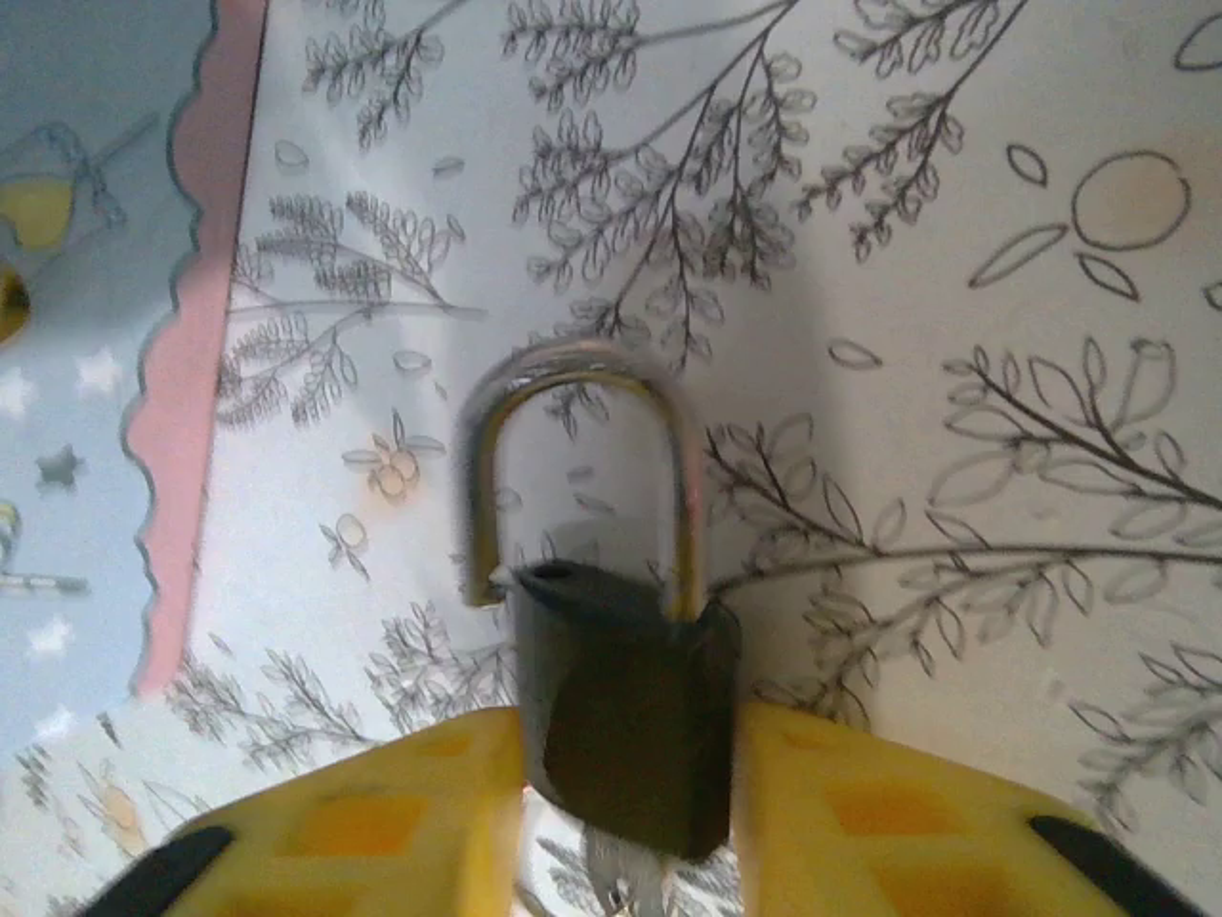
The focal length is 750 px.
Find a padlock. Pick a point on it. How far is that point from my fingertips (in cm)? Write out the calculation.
Where the fingertips would meet: at (625, 742), depth ≈ 9.3 cm
Padlock: at (625, 660), depth ≈ 8.4 cm
Ahead = object depth - fingertip depth = 8.4 - 9.3 = -0.9 cm
Right of the fingertips ≈ 0.0 cm
Down from the fingertips ≈ -1.3 cm
Total distance = sqrt(ahead^2 + right^2 + down^2) = sqrt((-0.9)^2 + 0.0^2 + (-1.3)^2) = 1.6 cm
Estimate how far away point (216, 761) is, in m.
0.146
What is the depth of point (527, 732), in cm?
9.4
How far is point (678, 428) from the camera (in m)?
0.091
